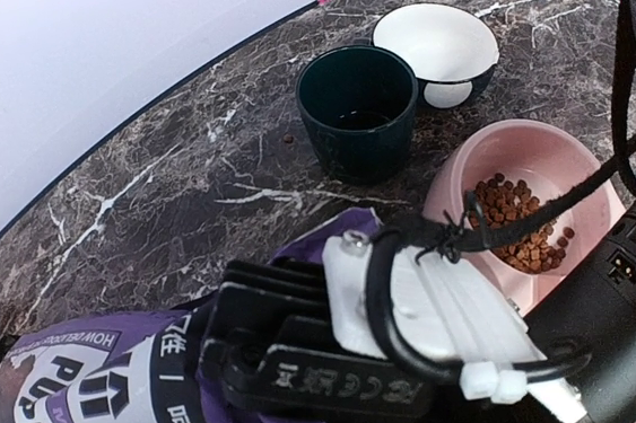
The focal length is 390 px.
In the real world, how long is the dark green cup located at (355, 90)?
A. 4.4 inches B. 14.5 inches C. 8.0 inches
A
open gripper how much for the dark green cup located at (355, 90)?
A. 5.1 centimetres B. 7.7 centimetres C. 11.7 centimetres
B
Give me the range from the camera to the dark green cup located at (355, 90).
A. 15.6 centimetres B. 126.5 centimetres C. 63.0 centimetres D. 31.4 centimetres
D
